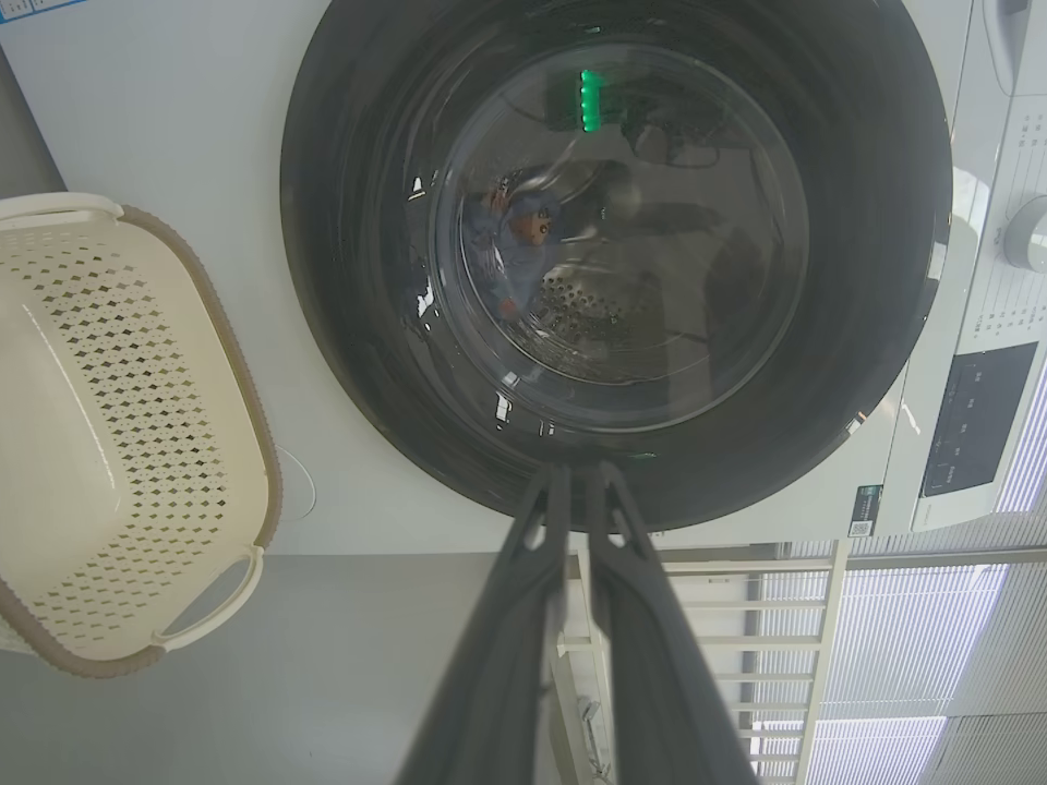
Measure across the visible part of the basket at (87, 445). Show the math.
True size ≈ 29.7 cm
Opposite edges: (87, 194), (87, 675)
Apparent size = 675 - 194 = 481 px
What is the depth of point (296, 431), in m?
0.517
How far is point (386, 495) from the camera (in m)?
0.552
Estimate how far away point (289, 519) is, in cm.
57.8
